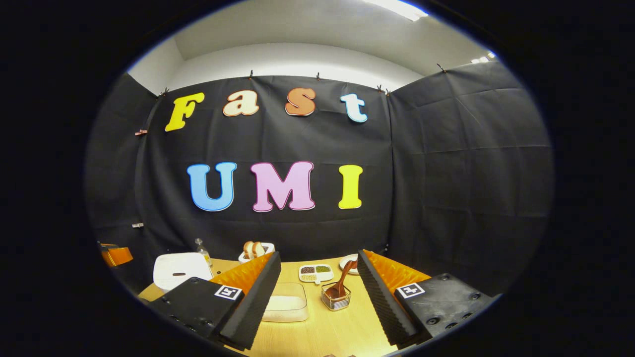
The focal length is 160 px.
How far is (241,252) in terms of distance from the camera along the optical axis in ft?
2.622

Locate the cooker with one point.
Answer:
[178,270]

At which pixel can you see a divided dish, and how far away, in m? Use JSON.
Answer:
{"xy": [316, 271], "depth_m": 0.637}

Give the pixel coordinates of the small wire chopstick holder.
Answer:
[336, 301]

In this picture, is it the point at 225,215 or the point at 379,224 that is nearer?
the point at 225,215

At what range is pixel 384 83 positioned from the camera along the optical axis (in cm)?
120.2

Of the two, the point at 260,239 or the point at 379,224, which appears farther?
the point at 379,224

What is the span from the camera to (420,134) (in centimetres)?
87.3

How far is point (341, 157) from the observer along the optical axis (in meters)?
0.977

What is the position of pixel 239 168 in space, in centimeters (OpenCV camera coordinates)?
(-44.0, -8.8, 80.1)

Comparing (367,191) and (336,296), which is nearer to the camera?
(336,296)

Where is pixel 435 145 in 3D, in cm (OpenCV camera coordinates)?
(73.4, -27.0, 77.3)

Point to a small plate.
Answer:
[347,262]

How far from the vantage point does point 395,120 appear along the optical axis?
106.6 cm

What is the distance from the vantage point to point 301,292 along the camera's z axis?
18.98 inches

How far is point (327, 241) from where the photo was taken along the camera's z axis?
3.030 ft

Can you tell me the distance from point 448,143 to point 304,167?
0.907 metres

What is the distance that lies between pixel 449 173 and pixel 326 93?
1018mm

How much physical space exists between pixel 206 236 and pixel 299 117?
1.024m

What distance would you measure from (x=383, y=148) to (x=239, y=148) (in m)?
0.976

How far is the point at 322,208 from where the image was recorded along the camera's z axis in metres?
0.927
